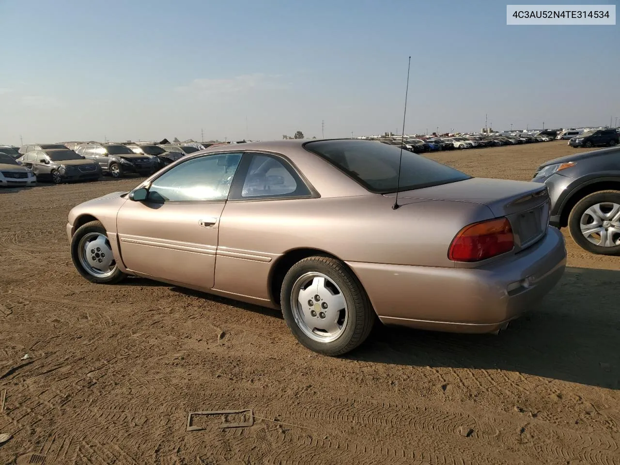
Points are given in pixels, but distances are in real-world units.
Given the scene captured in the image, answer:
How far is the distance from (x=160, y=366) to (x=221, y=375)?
46 cm

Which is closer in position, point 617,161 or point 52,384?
point 52,384

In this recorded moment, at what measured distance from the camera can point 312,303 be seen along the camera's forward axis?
328 cm

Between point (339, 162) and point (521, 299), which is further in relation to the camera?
point (339, 162)

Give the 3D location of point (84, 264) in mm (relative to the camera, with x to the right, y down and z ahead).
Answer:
(-2404, 343, 5168)

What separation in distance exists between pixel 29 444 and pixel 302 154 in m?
2.41

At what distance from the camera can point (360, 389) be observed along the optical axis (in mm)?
2893

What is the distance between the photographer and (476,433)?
2.43 meters

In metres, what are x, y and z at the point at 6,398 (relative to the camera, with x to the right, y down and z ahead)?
(-1.81, 0.99, 2.89)

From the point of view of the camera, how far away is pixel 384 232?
2.91m

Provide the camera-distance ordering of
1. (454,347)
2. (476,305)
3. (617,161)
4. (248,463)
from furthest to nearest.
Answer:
(617,161) → (454,347) → (476,305) → (248,463)

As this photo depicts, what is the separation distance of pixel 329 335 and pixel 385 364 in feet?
1.37

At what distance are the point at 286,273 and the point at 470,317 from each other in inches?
51.0

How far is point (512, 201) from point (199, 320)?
259 cm

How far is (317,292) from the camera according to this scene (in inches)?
127

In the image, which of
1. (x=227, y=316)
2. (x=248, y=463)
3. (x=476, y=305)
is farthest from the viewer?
(x=227, y=316)

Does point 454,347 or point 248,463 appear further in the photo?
point 454,347

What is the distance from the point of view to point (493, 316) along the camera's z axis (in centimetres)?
273

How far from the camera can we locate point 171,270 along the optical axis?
419cm

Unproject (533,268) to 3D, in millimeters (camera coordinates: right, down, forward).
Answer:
(1338, 213, 2906)

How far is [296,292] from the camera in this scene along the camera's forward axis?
336 centimetres

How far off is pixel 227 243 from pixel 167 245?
2.43 ft

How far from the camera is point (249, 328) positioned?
3.88 m
